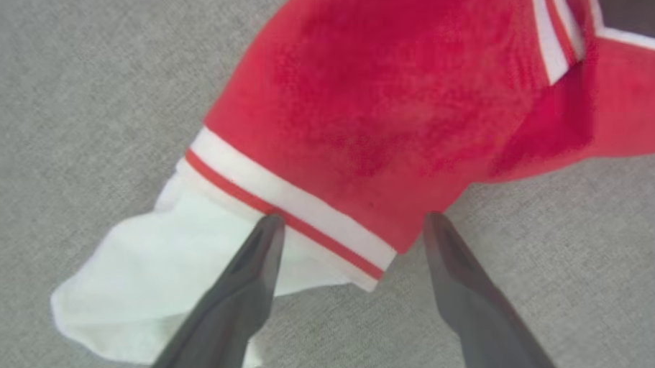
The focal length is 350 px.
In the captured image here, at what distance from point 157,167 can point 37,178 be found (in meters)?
0.059

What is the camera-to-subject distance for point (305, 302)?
0.494 feet

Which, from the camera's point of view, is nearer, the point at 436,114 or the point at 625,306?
the point at 436,114

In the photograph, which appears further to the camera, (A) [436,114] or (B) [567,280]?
(B) [567,280]

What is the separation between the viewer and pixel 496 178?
0.124 m

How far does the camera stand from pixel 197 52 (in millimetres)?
148

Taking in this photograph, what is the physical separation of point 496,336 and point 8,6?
0.228m

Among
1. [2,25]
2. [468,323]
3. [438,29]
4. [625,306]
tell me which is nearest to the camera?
[468,323]

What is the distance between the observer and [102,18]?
155mm

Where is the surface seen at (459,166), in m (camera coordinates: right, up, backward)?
(0.046, 0.006, -0.119)

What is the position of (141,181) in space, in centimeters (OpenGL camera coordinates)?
(-7.8, 0.1, -15.7)

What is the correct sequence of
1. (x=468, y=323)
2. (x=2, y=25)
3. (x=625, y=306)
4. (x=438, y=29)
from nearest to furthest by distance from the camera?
1. (x=468, y=323)
2. (x=438, y=29)
3. (x=625, y=306)
4. (x=2, y=25)

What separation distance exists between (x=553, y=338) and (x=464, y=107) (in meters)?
0.112

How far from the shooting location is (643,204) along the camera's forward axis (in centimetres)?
12.9

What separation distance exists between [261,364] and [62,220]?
0.109m

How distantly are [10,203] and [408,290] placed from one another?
0.604 ft

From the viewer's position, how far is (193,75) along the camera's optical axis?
0.149 meters

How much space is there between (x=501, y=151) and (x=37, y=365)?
0.235 metres

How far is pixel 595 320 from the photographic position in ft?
0.454

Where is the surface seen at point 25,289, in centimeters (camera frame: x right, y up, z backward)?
(-14.2, -5.0, -17.3)

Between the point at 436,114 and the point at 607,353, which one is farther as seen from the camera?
the point at 607,353

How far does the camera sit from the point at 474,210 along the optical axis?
13.7 cm

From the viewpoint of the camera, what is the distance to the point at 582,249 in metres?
0.134
